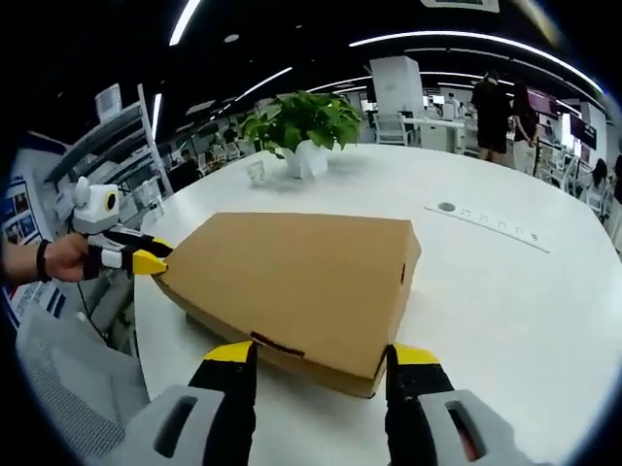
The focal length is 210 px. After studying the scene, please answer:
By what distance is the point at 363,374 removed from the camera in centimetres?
8.3

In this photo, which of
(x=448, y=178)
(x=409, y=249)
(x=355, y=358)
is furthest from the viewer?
(x=448, y=178)

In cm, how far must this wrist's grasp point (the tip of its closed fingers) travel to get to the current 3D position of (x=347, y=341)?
2.9

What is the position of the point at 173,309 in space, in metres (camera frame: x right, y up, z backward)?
(-0.249, -0.102, -0.275)

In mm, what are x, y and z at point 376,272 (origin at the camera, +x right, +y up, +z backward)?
(38, -15, -132)

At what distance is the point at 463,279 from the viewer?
0.22 metres

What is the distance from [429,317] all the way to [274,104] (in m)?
0.59

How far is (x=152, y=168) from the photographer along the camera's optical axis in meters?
3.46

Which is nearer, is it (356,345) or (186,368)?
(356,345)

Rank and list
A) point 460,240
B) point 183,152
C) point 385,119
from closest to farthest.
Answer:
1. point 460,240
2. point 385,119
3. point 183,152

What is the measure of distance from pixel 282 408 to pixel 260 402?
2.3 cm

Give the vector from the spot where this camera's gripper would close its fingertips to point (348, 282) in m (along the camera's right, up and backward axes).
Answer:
(0.007, 0.034, -0.003)

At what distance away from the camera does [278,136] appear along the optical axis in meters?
0.54

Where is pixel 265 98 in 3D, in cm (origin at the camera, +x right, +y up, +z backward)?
(-157.3, 439.2, -464.7)

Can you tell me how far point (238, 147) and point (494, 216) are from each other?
5.53 m

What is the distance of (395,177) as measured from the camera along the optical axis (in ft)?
1.76

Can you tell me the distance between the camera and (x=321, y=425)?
0.425 feet

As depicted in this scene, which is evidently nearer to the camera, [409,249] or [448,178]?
[409,249]

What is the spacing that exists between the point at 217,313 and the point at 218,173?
1.42 metres

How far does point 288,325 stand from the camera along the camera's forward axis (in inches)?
4.53

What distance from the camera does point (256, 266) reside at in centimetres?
16.5

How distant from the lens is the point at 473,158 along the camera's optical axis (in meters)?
0.64

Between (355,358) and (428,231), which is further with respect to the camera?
(428,231)

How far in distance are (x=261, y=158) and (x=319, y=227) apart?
128.5 centimetres

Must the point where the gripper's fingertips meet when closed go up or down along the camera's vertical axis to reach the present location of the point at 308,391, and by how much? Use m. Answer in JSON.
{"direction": "down", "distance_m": 0.078}

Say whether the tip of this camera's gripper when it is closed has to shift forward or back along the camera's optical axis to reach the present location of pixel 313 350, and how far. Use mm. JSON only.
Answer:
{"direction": "back", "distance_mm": 29}

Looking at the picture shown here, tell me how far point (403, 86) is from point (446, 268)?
5442 millimetres
